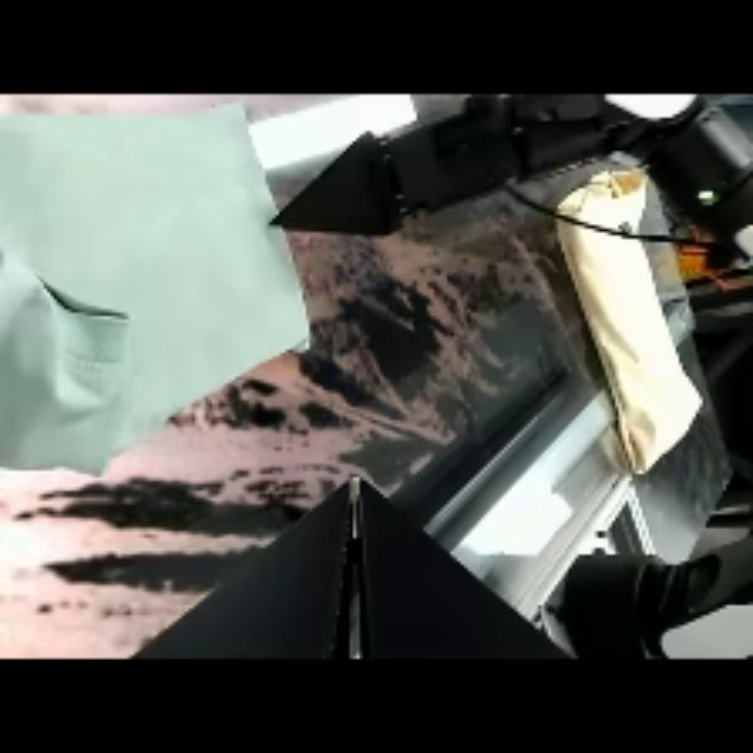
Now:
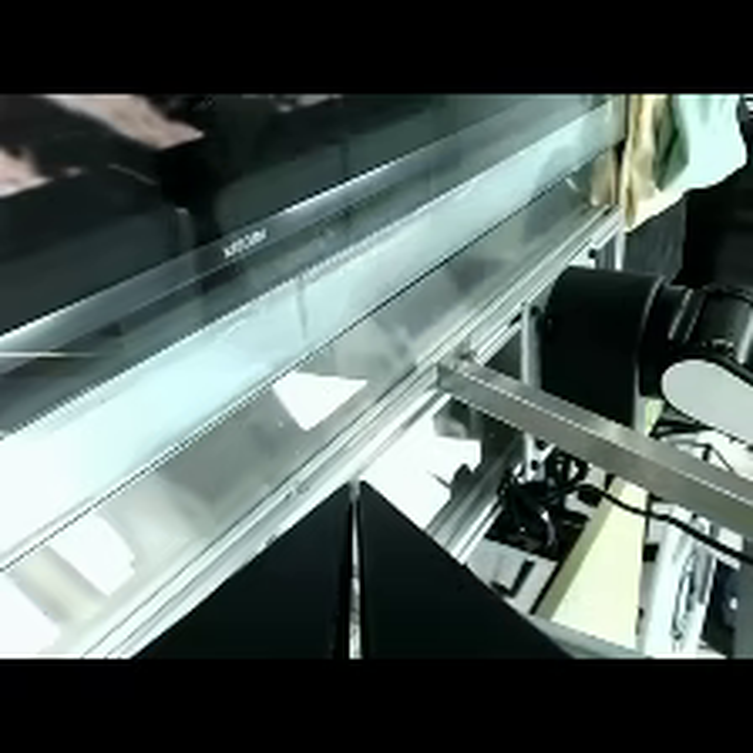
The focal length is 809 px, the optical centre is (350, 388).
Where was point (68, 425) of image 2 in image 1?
out of view
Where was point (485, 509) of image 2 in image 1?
out of view
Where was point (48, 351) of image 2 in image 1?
out of view
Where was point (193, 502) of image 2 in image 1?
out of view
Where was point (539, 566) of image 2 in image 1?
out of view
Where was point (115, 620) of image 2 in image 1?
out of view
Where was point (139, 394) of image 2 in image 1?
out of view
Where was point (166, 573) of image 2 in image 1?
out of view
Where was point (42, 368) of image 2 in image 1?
out of view
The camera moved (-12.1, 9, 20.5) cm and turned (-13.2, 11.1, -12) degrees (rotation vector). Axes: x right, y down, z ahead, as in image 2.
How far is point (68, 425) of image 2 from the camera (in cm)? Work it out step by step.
Same point in image 1: out of view, so can't triangulate
Depth ≈ 26.9 cm
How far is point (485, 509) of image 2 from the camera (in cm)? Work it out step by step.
Same point in image 1: out of view, so can't triangulate
Depth ≈ 55.6 cm
